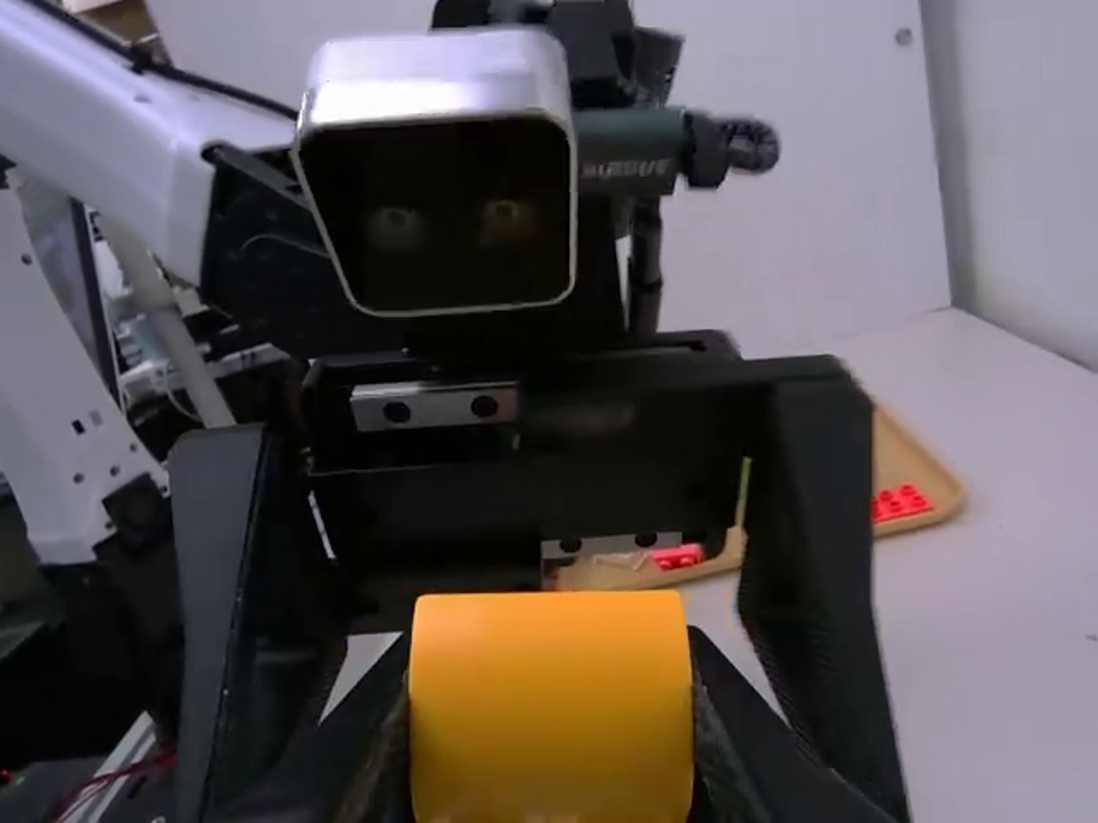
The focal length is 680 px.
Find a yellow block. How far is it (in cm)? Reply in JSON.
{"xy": [551, 698], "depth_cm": 7.4}
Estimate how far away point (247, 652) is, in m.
0.109
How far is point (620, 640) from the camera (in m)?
0.076
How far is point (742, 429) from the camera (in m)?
0.144
